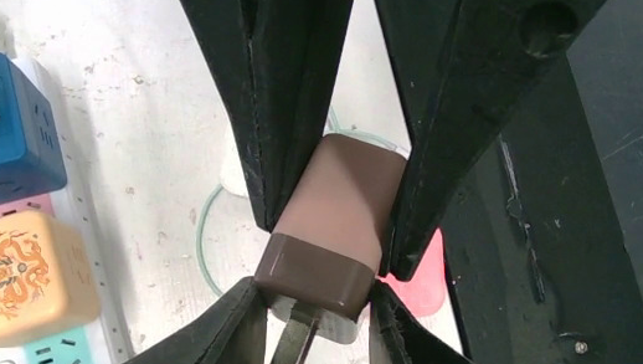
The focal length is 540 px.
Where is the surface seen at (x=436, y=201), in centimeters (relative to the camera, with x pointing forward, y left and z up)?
(11.2, -2.4, -0.4)

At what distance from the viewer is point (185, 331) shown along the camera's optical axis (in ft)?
0.335

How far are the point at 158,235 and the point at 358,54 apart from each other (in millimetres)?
189

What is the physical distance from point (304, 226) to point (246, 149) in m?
0.022

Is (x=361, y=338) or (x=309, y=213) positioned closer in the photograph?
(x=309, y=213)

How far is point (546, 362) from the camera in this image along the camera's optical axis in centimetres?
34.7

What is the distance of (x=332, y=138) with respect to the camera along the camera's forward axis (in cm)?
13.9

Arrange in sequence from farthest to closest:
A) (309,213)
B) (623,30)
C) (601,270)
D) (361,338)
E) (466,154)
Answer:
(623,30) > (601,270) > (361,338) > (309,213) > (466,154)

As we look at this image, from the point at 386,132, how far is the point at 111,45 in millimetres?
200

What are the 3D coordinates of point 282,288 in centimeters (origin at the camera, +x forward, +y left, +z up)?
(12.2, 0.9, -2.4)

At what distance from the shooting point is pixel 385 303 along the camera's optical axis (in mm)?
117

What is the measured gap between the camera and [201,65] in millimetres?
385

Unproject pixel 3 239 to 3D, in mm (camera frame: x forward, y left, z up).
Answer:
(257, 152, -27)

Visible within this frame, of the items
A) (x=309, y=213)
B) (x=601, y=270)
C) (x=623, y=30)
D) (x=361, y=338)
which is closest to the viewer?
(x=309, y=213)

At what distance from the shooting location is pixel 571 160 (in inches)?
15.21

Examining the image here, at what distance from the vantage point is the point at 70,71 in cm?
37.6

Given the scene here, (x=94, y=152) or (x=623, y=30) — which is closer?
(x=94, y=152)

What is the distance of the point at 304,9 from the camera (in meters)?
0.115

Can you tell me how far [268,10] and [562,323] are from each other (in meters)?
0.333

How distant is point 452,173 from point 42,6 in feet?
1.234

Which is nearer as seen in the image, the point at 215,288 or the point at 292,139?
the point at 292,139

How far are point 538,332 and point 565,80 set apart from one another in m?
0.188

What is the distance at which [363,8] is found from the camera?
406 millimetres
